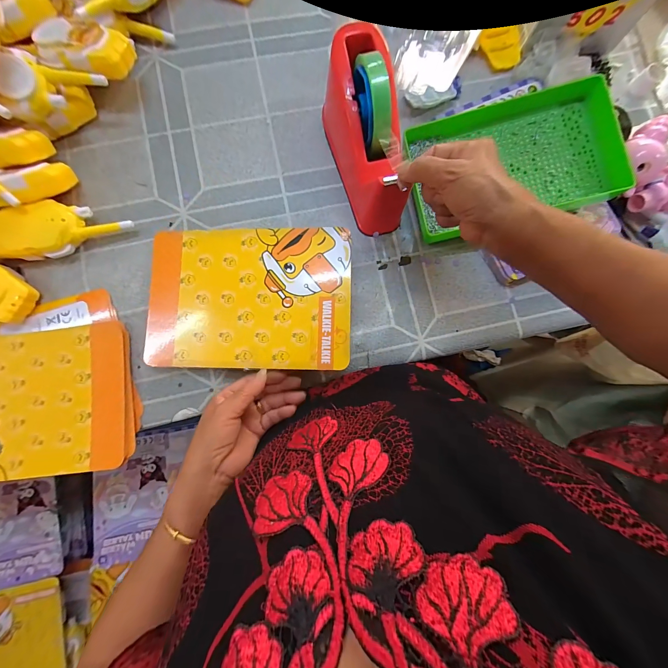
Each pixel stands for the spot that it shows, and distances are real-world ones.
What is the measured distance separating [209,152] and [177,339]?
0.261m

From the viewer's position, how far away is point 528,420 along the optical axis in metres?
0.607

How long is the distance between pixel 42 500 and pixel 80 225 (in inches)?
24.39

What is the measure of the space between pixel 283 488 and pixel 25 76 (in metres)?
0.519

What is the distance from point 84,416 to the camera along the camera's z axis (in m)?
0.346

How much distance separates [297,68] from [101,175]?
0.314 metres

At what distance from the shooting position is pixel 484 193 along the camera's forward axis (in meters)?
0.231

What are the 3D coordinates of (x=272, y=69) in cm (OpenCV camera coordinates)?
(-8.8, -38.0, 41.1)

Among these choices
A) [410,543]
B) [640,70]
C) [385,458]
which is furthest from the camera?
[640,70]

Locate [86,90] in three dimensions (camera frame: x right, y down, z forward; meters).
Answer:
(-0.327, -0.322, 0.379)

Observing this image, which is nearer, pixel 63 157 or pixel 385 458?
pixel 385 458

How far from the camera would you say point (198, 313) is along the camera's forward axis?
0.350m

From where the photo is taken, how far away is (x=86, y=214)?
36.7 centimetres

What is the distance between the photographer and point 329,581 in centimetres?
15.8

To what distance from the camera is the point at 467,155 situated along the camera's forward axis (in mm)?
252

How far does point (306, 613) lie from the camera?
151 mm

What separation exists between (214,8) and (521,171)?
0.488 metres

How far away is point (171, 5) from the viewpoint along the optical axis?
1.347ft

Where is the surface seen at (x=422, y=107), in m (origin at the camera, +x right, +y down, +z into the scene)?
(0.125, -0.320, 0.406)

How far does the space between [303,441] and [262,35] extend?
0.556 m

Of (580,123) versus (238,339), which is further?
(580,123)

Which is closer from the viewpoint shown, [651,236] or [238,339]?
[238,339]

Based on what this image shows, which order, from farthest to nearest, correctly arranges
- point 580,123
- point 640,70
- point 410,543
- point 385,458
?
point 640,70
point 580,123
point 385,458
point 410,543
